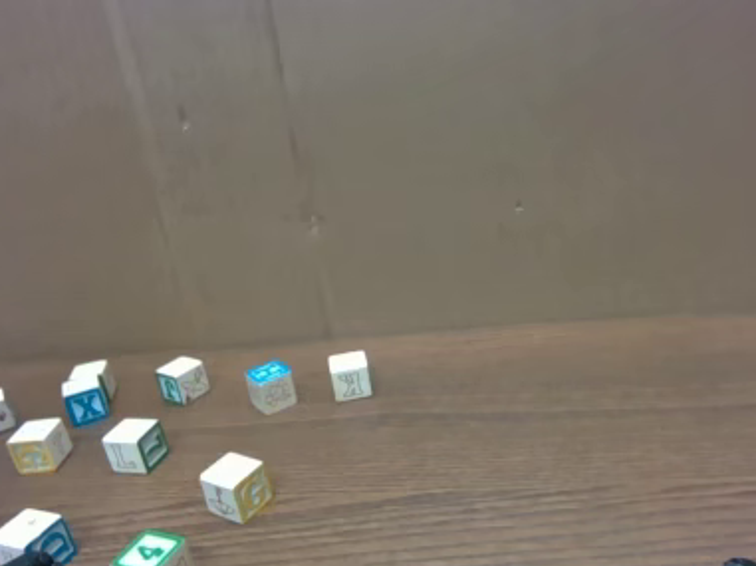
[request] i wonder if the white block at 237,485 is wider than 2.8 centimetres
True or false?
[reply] True.
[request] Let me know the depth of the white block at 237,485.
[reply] 15.6 inches.
